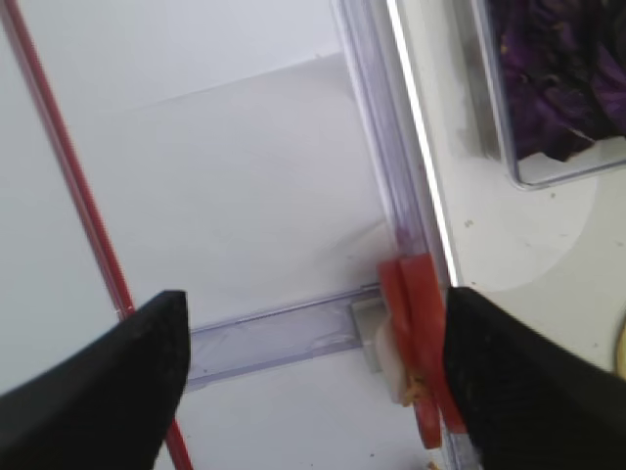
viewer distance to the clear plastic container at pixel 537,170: 213 mm
